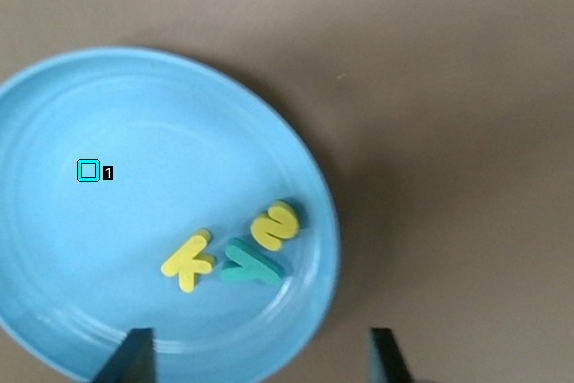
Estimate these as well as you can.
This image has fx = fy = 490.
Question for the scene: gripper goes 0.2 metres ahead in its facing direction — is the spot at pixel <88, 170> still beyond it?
no

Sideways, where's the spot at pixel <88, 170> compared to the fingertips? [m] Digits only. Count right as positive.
-0.094

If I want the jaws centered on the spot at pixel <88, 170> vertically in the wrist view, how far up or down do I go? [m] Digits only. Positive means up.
0.051

